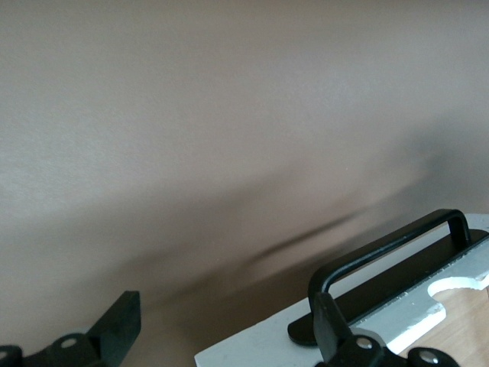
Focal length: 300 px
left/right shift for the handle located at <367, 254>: 10.2cm to the right
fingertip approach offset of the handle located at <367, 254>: 6.0cm
